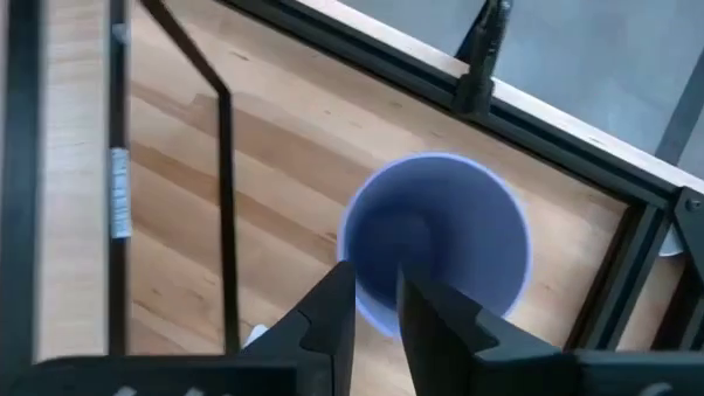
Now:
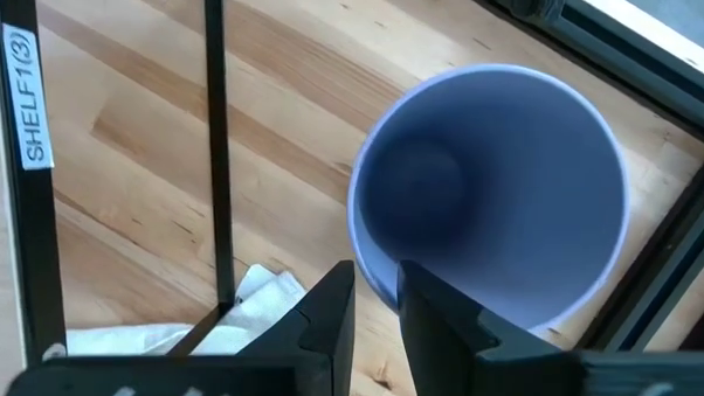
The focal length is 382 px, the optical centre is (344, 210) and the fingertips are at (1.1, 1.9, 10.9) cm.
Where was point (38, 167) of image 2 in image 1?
[121, 237]
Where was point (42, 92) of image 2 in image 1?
[129, 187]
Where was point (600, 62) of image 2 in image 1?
[526, 145]
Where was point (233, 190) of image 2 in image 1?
[239, 262]
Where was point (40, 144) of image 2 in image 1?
[125, 220]
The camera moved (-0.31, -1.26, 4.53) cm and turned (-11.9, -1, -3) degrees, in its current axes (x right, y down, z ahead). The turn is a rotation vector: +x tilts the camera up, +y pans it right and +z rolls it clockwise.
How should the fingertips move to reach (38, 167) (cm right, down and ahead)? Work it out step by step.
Match in image 1: (121, 237)
Lens distortion: small
With the camera's turn undone = (121, 237) rotated by (11.9, 1, 3) degrees = (129, 146)
Disparity in x = 129 - 38 = 91 px
Pixels from centre = 129 - 344 = -215 px
Depth = (focal length · move right - pixels from centre · move ahead) / disparity = (382 · (-0.31) - (-215) · 4.53) / 91 = (-118.42 - (-973.95)) / 91 = 855.53 / 91 = 9.4 cm
Right of the camera ≈ -7.7 cm
Down from the camera ≈ -1.1 cm
Offset = (right, down, depth) - fingertips = (-7.7, -1.1, 9.4) - (1.1, 1.9, 10.9) = (-8.8, -3.0, -1.5) cm
Between the fingers? no
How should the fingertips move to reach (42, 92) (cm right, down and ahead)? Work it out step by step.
Match in image 1: (129, 187)
Lens distortion: small
With the camera's turn undone = (129, 187) rotated by (11.9, 1, 3) degrees = (133, 94)
Disparity in x = 133 - 42 = 91 px
Pixels from centre = 133 - 344 = -211 px
Depth = (focal length · move right - pixels from centre · move ahead) / disparity = (382 · (-0.31) - (-211) · 4.53) / 91 = (-118.42 - (-955.83)) / 91 = 837.41 / 91 = 9.2 cm
Right of the camera = (x - centre x) · depth / focal length = (42 - 344) · 9.2 / 382 = -7.3 cm
Down from the camera = (y - centre y) · depth / focal length = (92 - 210) · 9.2 / 382 = -2.8 cm
Offset = (right, down, depth) - fingertips = (-7.3, -2.8, 9.2) - (1.1, 1.9, 10.9) = (-8.4, -4.7, -1.7) cm
Between the fingers? no
